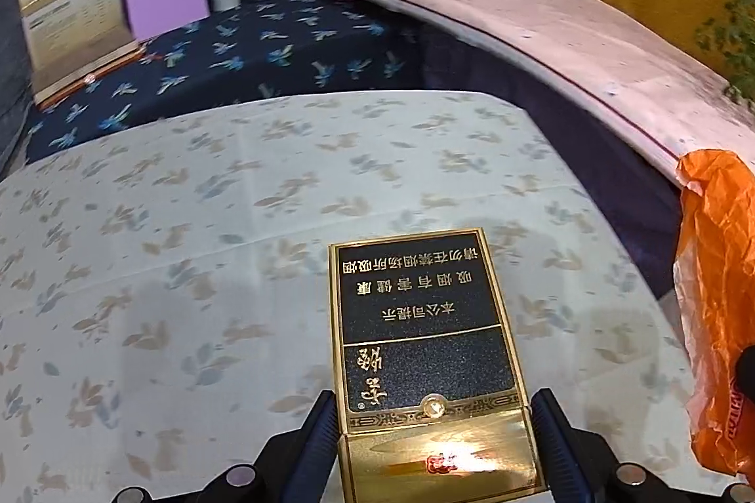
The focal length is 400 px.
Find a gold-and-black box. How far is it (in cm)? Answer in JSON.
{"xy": [428, 362], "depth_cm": 11.6}
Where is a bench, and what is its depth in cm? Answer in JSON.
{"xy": [103, 292], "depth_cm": 21.1}
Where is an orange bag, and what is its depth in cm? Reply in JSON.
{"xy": [741, 317], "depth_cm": 11.4}
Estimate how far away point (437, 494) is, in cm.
9.8
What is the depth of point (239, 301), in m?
0.227
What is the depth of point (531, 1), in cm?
68.4
